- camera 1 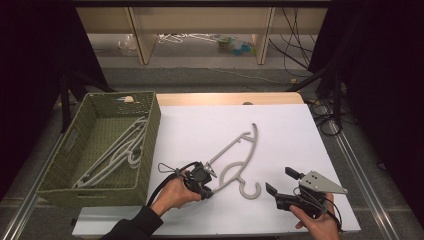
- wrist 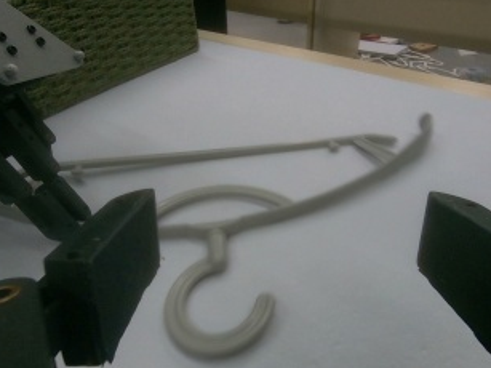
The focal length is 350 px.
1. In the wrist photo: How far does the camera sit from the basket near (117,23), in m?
0.425
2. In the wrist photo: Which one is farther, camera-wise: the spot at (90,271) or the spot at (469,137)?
spot at (469,137)
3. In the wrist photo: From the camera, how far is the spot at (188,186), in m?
0.283
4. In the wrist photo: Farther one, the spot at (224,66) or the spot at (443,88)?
spot at (224,66)
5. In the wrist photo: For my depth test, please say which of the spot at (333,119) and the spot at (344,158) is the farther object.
spot at (333,119)
